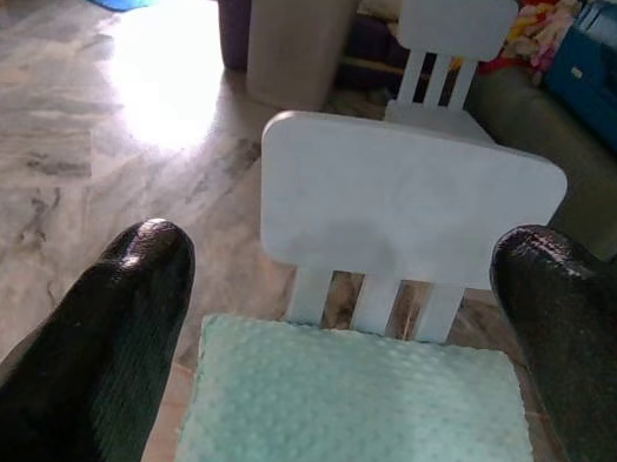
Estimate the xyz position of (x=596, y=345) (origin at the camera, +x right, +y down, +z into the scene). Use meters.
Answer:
(0.043, 0.017, 0.071)

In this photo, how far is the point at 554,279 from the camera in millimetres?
83

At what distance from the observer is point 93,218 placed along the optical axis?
4.133ft

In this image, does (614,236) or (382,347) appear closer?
(382,347)

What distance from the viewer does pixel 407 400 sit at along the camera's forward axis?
58.7 cm

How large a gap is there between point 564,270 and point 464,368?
0.61 m

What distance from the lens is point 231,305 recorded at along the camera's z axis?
44.71 inches

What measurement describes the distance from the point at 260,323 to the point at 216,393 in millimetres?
111

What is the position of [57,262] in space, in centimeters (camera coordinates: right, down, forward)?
(-58.8, 7.4, 113.0)

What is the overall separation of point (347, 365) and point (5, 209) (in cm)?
105.0

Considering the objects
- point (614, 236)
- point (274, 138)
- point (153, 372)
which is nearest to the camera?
point (153, 372)

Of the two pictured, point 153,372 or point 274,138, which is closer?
point 153,372

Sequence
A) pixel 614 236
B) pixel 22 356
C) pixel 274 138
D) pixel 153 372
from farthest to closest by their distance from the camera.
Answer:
pixel 614 236 → pixel 274 138 → pixel 153 372 → pixel 22 356

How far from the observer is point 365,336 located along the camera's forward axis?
2.133 feet

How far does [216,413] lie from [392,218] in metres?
0.30

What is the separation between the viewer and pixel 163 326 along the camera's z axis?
0.287ft

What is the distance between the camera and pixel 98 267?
8.2 centimetres

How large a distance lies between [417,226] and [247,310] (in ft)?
2.07

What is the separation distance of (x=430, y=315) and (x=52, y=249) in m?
0.93

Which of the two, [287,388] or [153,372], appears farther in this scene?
[287,388]

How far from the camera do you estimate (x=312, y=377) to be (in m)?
0.58

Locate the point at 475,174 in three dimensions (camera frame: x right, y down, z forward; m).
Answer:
(0.198, -0.068, 0.565)

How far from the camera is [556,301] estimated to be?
0.267ft
